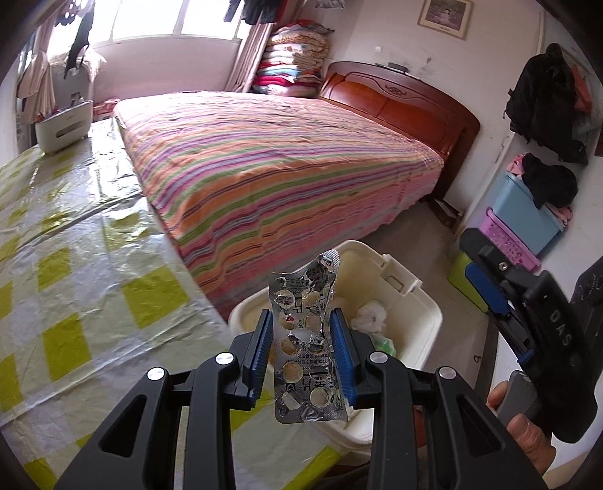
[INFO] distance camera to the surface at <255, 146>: 47 cm
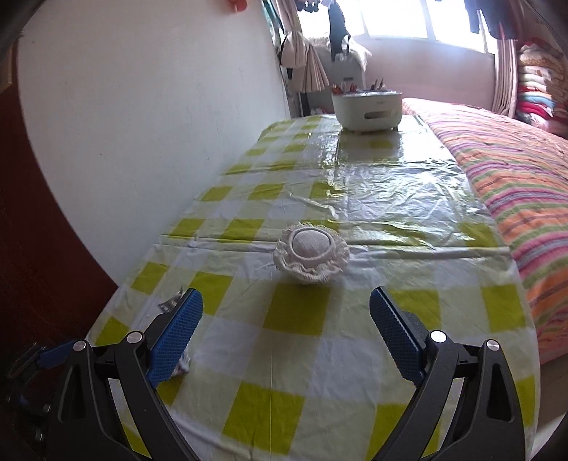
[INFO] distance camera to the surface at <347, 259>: 21 cm
